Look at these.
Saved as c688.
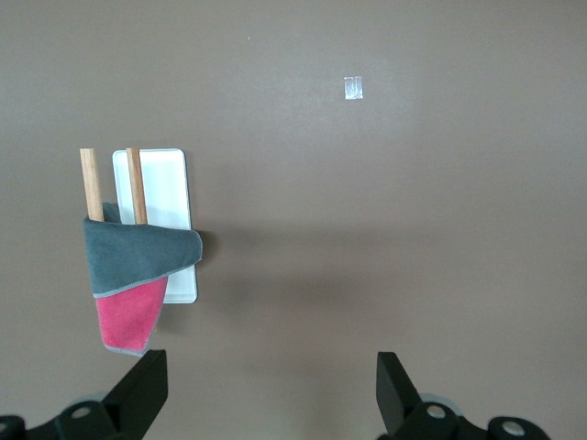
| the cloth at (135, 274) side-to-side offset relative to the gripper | 18.9 cm left. |
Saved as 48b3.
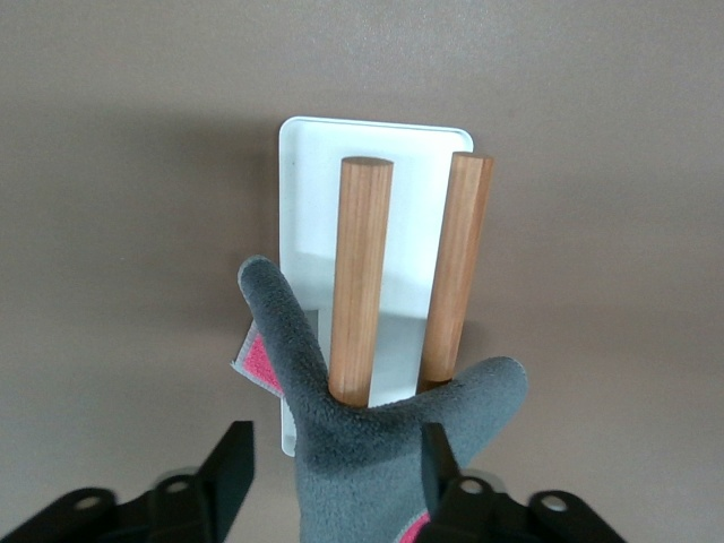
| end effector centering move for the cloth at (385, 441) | 1.7 cm right and 0.6 cm up. |
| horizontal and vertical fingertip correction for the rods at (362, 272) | 0.9 cm right and 6.6 cm up. |
